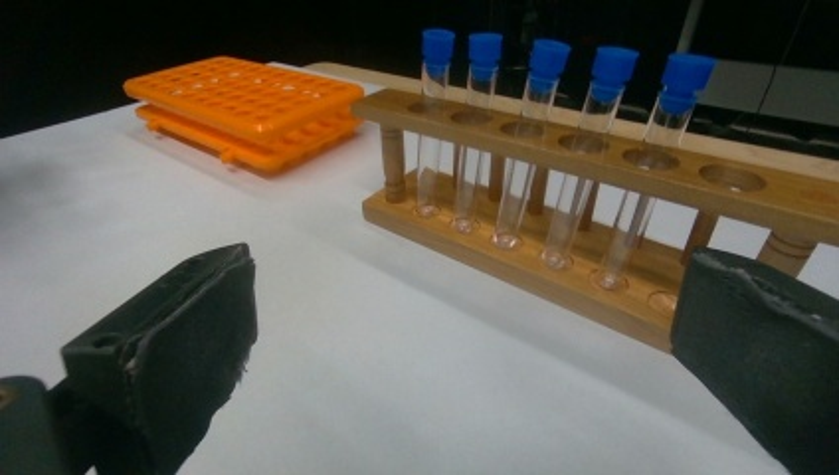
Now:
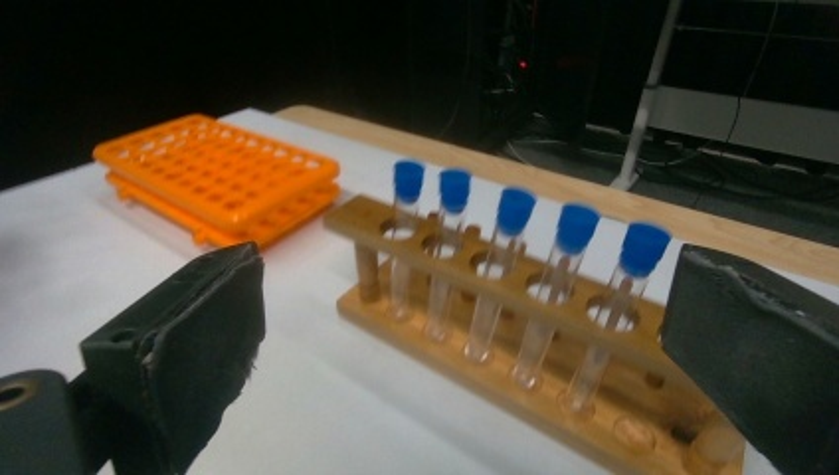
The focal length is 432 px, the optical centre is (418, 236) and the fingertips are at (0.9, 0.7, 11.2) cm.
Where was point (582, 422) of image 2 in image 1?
[616, 295]
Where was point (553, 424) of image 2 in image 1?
[585, 297]
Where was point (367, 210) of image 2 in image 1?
[395, 97]
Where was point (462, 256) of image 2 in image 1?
[492, 125]
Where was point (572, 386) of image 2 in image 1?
[603, 266]
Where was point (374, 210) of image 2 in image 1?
[402, 97]
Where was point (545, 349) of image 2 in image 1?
[572, 237]
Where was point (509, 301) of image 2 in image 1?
[543, 155]
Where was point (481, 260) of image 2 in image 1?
[512, 127]
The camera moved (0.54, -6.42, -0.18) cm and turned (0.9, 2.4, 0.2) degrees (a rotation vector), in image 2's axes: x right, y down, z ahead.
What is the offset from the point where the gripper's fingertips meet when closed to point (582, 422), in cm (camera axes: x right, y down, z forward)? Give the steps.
In image 1: (616, 295)
Lens distortion: small
With the camera's turn undone = (616, 295) rotated by (-0.9, -2.4, -0.2) degrees = (595, 300)
Shift in y = 300 − 422 = -122 px
Pixels from centre = 300 − 236 = 64 px
Depth = (focal length × move down − pixels from centre × move ahead) / shift = (432 × (-6.42) − 64 × (-0.18)) / (-122) = (-2773.44 − (-11.52)) / (-122) = -2761.92 / (-122) = 22.6 cm
Right of the camera = (x − centre x) × depth / focal length = (582 − 418) × 22.6 / 432 = 8.6 cm
Down from the camera = (y − centre y) × depth / focal length = (422 − 236) × 22.6 / 432 = 9.7 cm
Offset = (right, down, depth) − fingertips = (8.6, 9.7, 22.6) − (0.9, 0.7, 11.2) = (7.7, 9.0, 11.4) cm
Would closing now pinch that exact spot? no
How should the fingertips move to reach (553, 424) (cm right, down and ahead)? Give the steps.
In image 1: (585, 297)
Lens distortion: small
With the camera's turn undone = (585, 297) rotated by (-0.9, -2.4, -0.2) degrees = (565, 302)
Shift in y = 302 − 424 = -122 px
Pixels from centre = 302 − 236 = 66 px
Depth = (focal length × move down − pixels from centre × move ahead) / shift = (432 × (-6.42) − 66 × (-0.18)) / (-122) = (-2773.44 − (-11.88)) / (-122) = -2761.56 / (-122) = 22.6 cm
Right of the camera = (x − centre x) × depth / focal length = (553 − 418) × 22.6 / 432 = 7.1 cm
Down from the camera = (y − centre y) × depth / focal length = (424 − 236) × 22.6 / 432 = 9.8 cm
Offset = (right, down, depth) − fingertips = (7.1, 9.8, 22.6) − (0.9, 0.7, 11.2) = (6.2, 9.1, 11.4) cm
Would closing now pinch that exact spot? no
